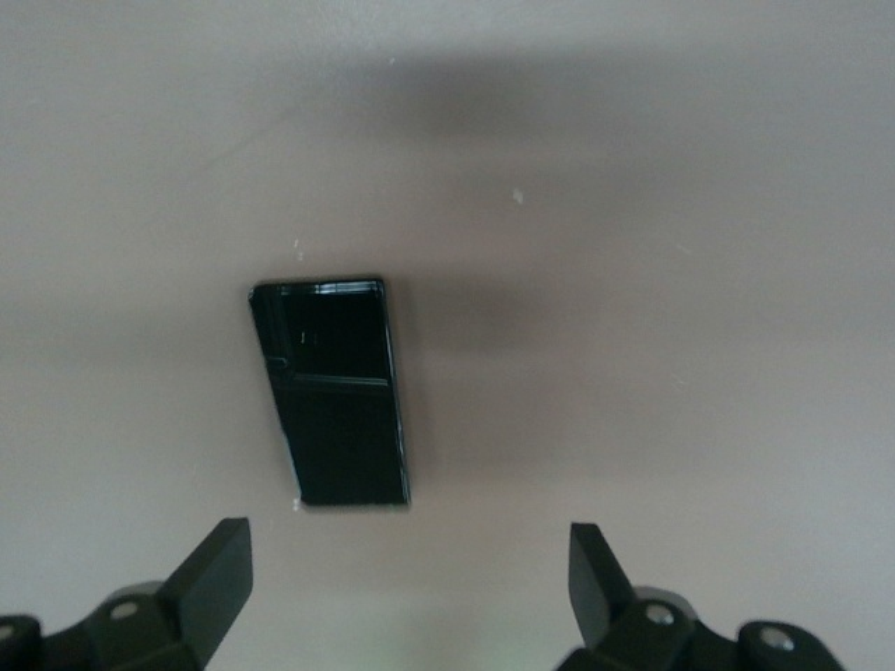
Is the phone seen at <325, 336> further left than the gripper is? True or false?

true

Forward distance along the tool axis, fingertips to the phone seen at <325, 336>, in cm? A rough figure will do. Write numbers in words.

thirteen centimetres

